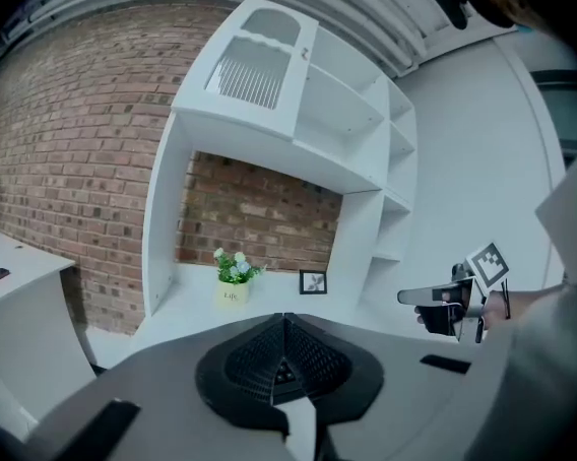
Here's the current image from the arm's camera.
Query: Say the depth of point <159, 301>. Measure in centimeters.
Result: 34.1 cm
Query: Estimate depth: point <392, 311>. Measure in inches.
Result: 24.0 in
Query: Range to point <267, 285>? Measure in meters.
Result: 0.631 m
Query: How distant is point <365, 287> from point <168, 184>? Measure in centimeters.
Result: 100.8 cm
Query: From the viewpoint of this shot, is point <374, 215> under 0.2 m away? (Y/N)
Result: N
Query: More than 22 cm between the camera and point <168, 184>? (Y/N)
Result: Y
